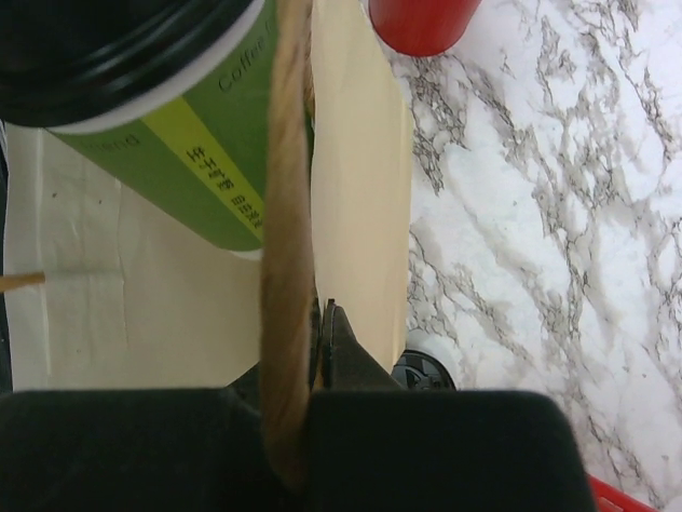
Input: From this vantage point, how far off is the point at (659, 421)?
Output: 44 centimeters.
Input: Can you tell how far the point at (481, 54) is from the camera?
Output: 44 centimeters.
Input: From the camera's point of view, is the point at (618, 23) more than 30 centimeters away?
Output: Yes.
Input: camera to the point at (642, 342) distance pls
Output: 44 centimeters.
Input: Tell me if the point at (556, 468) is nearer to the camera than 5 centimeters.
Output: Yes.
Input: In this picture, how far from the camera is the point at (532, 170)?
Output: 44 centimeters.
